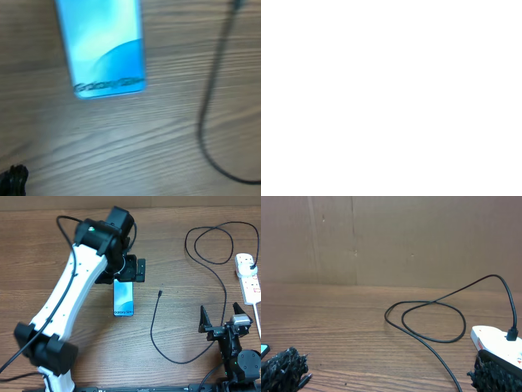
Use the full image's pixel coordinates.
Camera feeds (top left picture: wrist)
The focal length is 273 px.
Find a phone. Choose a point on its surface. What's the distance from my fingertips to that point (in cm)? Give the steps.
Where the fingertips would meet: pixel (158, 186), depth ~ 9.5 cm
Phone: pixel (97, 14), depth ~ 25.4 cm
Forward = object depth - fingertip depth = 25.4 - 9.5 = 15.9 cm
Right of the fingertips ~ -5.8 cm
Down from the fingertips ~ -10.4 cm
Distance = sqrt(forward**2 + right**2 + down**2) = sqrt(15.9**2 + (-5.8)**2 + (-10.4)**2) = 19.9 cm
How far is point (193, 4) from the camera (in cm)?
27.7
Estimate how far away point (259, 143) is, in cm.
37.0
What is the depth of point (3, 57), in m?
0.261
